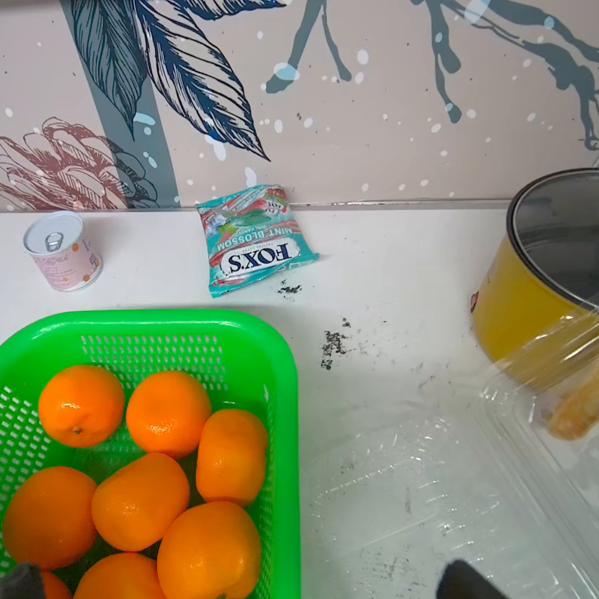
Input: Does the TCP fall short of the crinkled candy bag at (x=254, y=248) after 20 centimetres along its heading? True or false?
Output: True
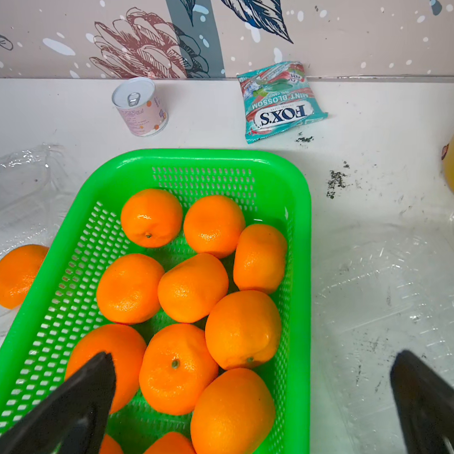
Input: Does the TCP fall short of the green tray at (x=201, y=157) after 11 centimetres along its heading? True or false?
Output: True
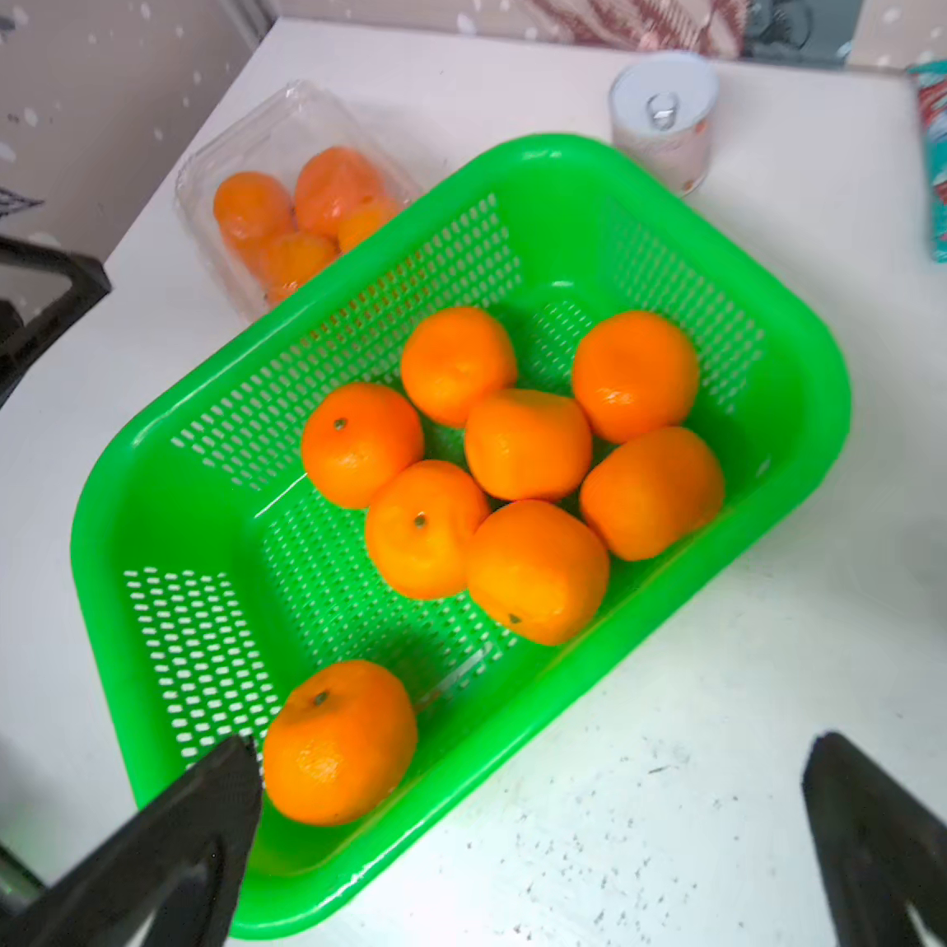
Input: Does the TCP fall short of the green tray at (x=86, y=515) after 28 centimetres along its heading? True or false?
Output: False
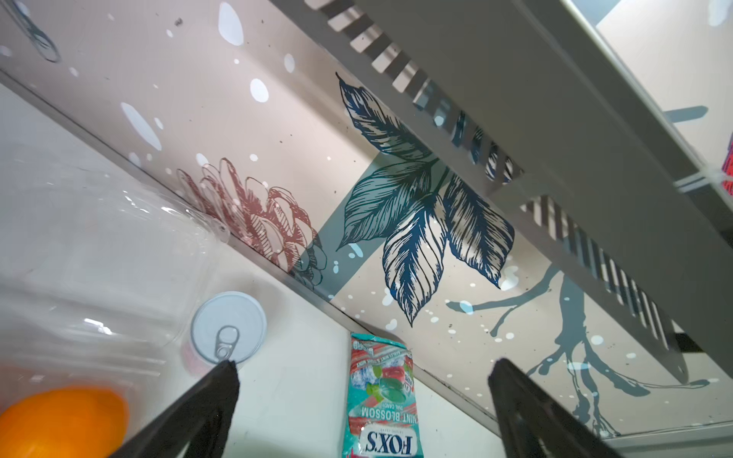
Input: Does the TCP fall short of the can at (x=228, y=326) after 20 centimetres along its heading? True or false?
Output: False
